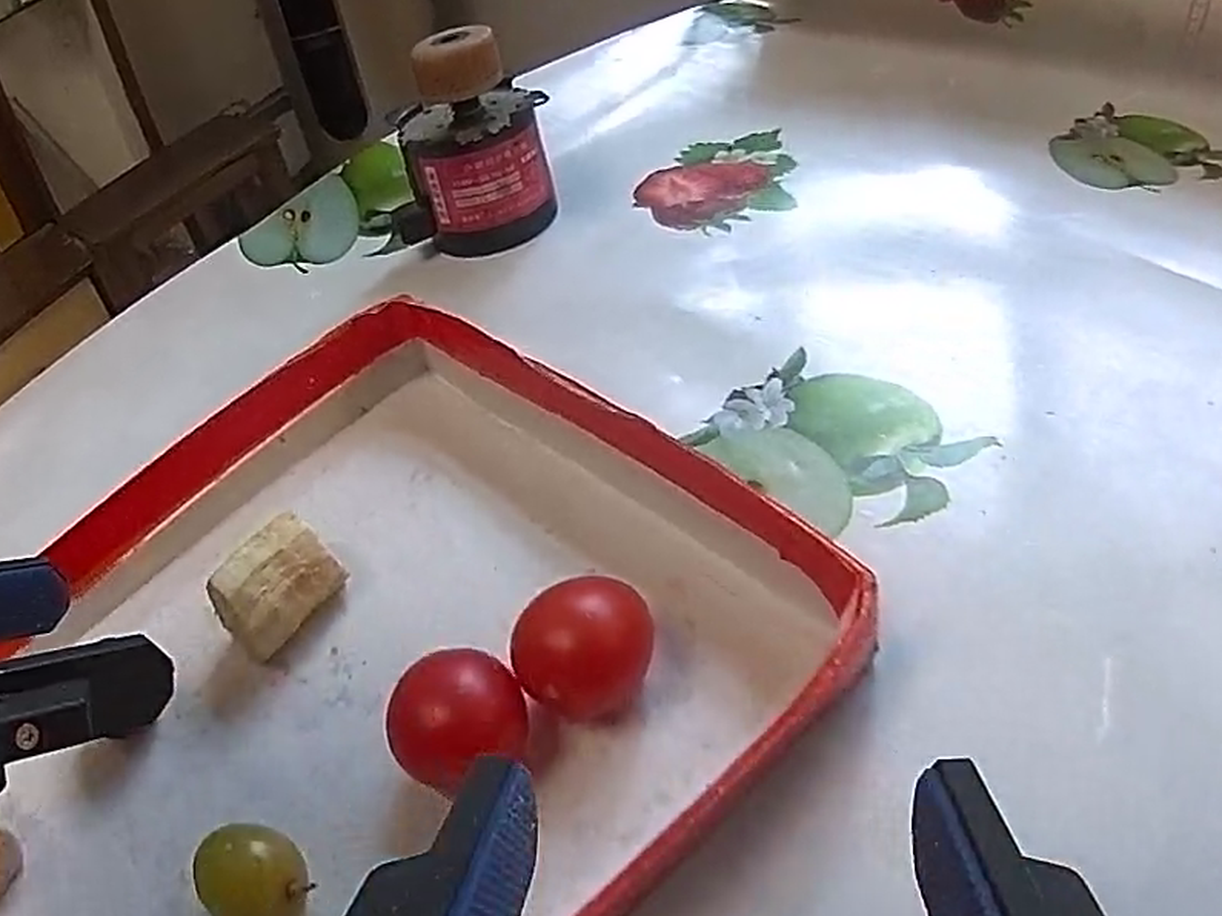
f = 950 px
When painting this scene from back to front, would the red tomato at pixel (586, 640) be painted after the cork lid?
Yes
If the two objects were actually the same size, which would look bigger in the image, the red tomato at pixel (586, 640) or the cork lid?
The red tomato
